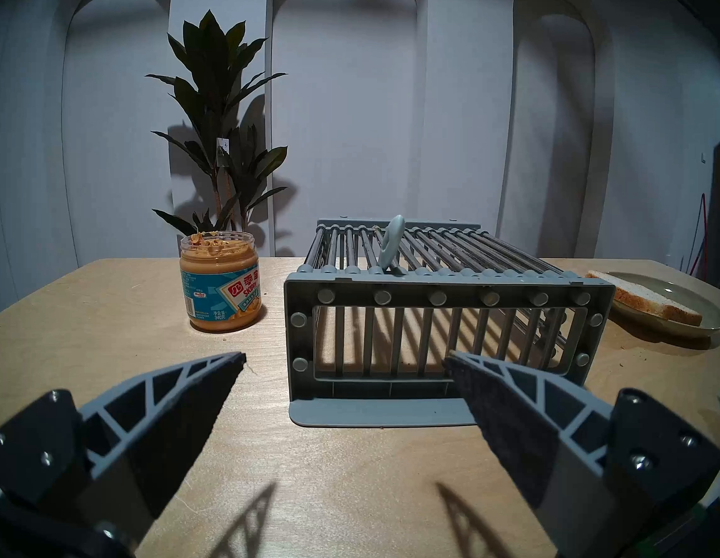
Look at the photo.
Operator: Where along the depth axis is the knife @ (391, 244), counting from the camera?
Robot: Approximately 19.5 centimetres.
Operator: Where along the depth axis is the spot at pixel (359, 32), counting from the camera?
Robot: Approximately 148.3 centimetres.
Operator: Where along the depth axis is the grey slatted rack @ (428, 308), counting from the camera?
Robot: Approximately 19.7 centimetres.
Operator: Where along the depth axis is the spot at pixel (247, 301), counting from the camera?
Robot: Approximately 29.5 centimetres.
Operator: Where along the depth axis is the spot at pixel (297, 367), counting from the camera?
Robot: Approximately 19.7 centimetres.
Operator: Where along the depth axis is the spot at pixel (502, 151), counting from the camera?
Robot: Approximately 161.0 centimetres.
